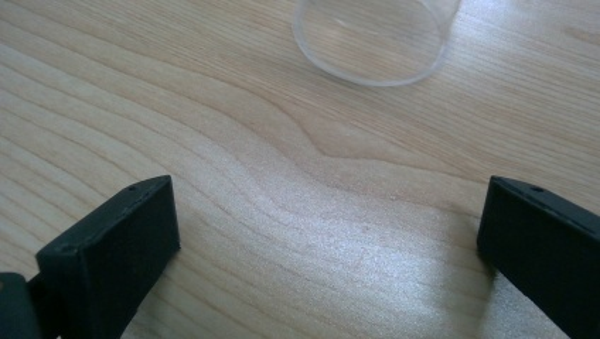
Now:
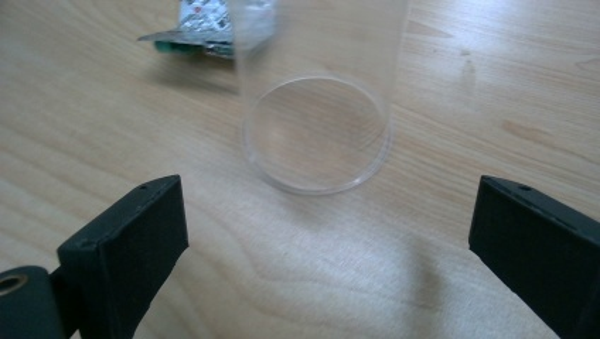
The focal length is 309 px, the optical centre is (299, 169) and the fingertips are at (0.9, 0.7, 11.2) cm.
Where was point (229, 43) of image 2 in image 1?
out of view
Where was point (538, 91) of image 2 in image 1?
out of view
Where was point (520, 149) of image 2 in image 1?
[583, 51]
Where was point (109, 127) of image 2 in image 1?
[150, 18]
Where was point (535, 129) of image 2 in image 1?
[598, 34]
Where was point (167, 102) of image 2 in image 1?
out of view
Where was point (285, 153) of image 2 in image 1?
[339, 46]
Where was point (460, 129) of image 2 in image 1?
[521, 32]
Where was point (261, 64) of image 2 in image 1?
out of view
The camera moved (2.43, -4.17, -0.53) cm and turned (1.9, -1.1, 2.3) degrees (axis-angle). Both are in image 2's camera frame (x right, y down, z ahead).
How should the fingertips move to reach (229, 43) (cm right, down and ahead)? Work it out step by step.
Match in image 1: out of view, so can't triangulate
Depth by eye ≈ 16.0 cm
Right of the camera = (x - centre x) * depth / focal length = (229 - 299) * 16.0 / 309 = -3.6 cm
Down from the camera = (y - centre y) * depth / focal length = (43 - 169) * 16.0 / 309 = -6.5 cm
From the fingertips = (right, down, depth) - fingertips = (-3.6, -6.5, 16.0) - (0.9, 0.7, 11.2) = (-4.5, -7.2, 4.8) cm
If I closed now, would that point be between the fingertips? no
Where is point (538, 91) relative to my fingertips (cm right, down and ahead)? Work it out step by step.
Match in image 1: out of view, so can't triangulate
Depth by eye ≈ 14.8 cm
Right of the camera ≈ 11.6 cm
Down from the camera ≈ -3.8 cm
From the fingertips = (right, down, depth) - fingertips = (11.6, -3.8, 14.8) - (0.9, 0.7, 11.2) = (10.7, -4.5, 3.6) cm
If I closed now, would that point be between the fingertips? no
